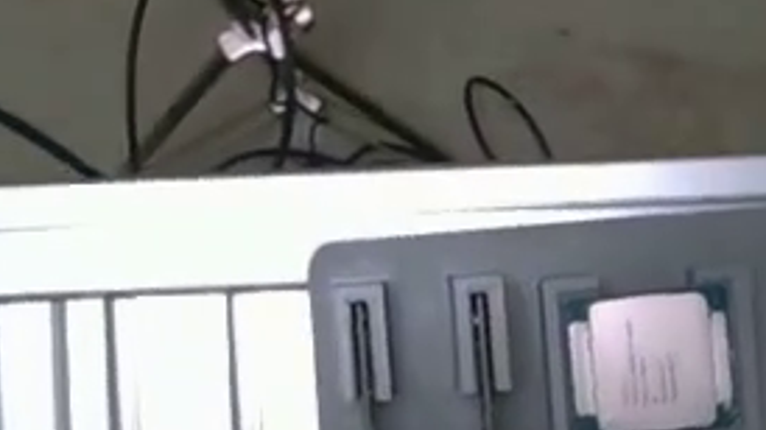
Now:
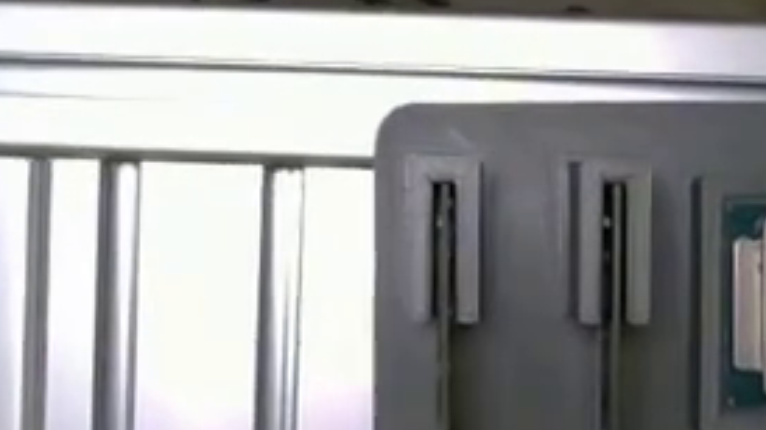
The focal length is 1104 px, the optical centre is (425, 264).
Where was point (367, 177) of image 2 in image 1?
[304, 297]
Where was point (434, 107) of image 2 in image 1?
[348, 243]
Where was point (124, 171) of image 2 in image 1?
[120, 304]
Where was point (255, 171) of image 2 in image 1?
[220, 298]
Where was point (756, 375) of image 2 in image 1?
[592, 418]
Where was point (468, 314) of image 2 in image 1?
[383, 393]
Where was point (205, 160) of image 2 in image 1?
[183, 293]
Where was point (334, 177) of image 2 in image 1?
[279, 297]
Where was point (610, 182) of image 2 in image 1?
[475, 293]
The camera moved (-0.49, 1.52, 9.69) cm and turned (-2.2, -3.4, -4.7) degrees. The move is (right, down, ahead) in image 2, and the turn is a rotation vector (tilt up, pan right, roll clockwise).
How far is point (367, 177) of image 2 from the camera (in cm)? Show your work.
In image 1: (304, 297)
Lens distortion: small
With the camera's turn undone = (304, 297) rotated by (2.2, 3.4, 4.7) degrees = (369, 247)
Shift in y = 247 − 177 = 70 px
Pixels from centre = 247 − 264 = -17 px
Depth = (focal length × move down − pixels from centre × move ahead) / shift = (1104 × 1.52 − (-17) × 9.69) / 70 = (1678.08 − (-164.73)) / 70 = 1842.81 / 70 = 26.3 cm
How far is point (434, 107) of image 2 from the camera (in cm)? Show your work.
In image 1: (348, 243)
Lens distortion: small
With the camera's turn undone = (348, 243) rotated by (2.2, 3.4, 4.7) degrees = (417, 197)
Shift in y = 197 − 107 = 90 px
Pixels from centre = 197 − 264 = -67 px
Depth = (focal length × move down − pixels from centre × move ahead) / shift = (1104 × 1.52 − (-67) × 9.69) / 90 = (1678.08 − (-649.23)) / 90 = 2327.31 / 90 = 25.9 cm
